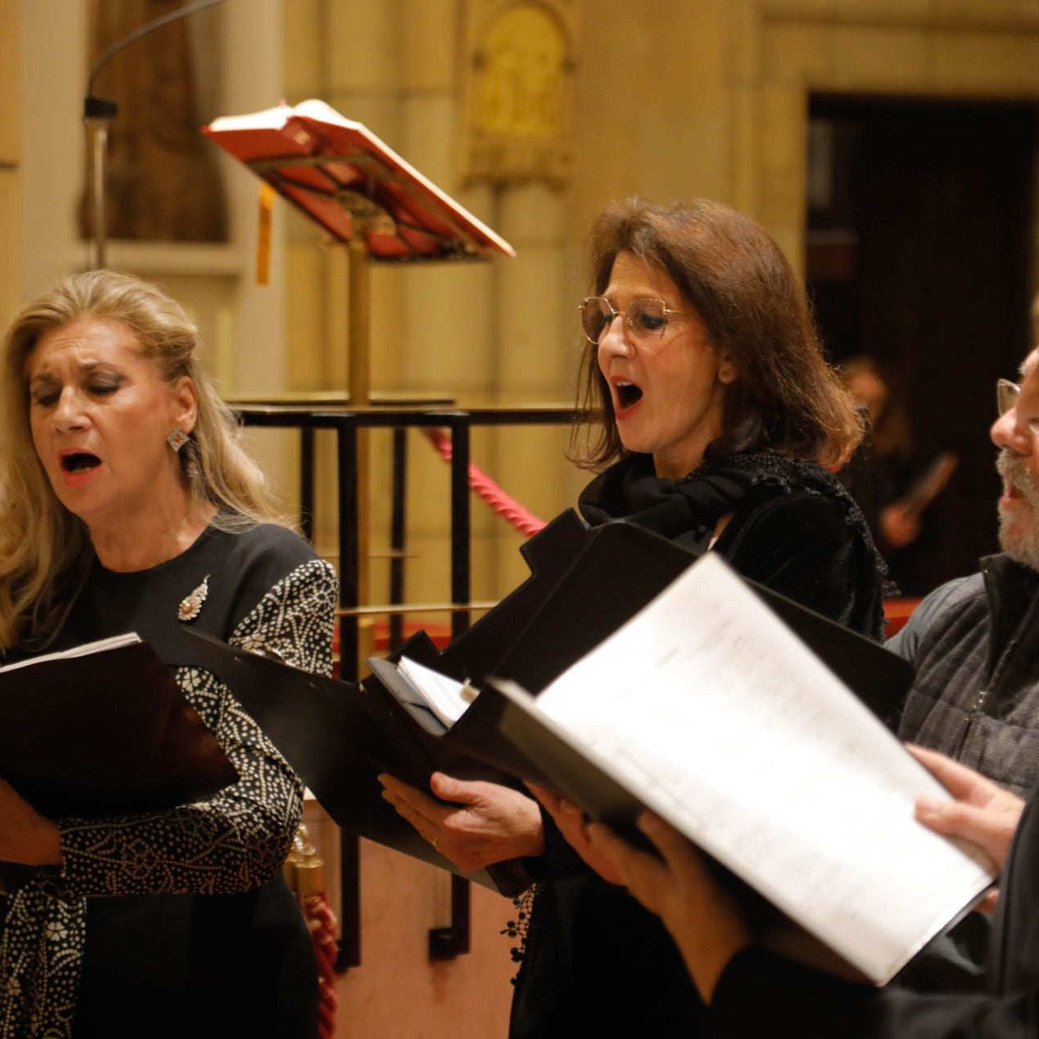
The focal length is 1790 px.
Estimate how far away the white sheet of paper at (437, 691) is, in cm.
198.9
